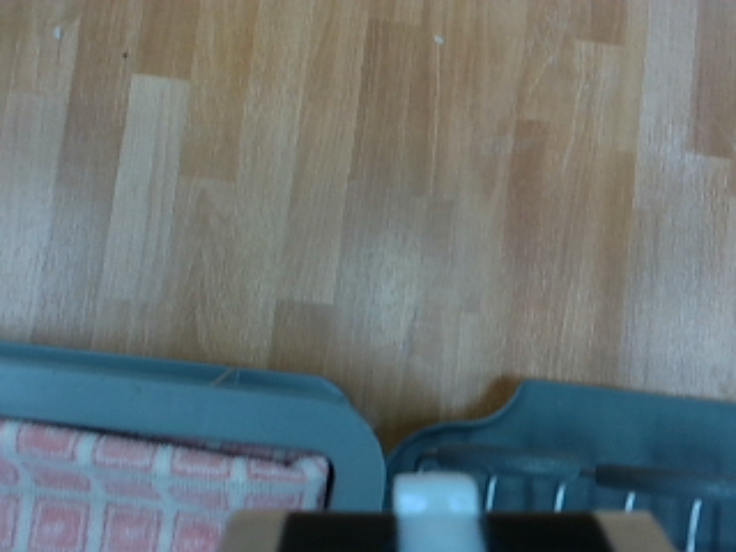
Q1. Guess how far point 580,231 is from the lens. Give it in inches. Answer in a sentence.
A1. The z-distance from the camera to point 580,231 is 14.2 in.

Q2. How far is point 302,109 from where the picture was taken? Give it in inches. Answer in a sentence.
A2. From the viewpoint of this photo, point 302,109 is 13.6 in away.

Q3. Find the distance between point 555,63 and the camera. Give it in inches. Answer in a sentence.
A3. The depth at point 555,63 is 14.4 in.

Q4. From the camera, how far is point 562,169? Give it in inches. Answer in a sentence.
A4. Along the camera's viewing axis, point 562,169 is 14.2 in out.

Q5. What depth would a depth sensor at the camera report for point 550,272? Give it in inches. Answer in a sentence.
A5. The depth of point 550,272 is 14.0 in.

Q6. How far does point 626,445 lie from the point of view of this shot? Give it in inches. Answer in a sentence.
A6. The depth at point 626,445 is 13.1 in.

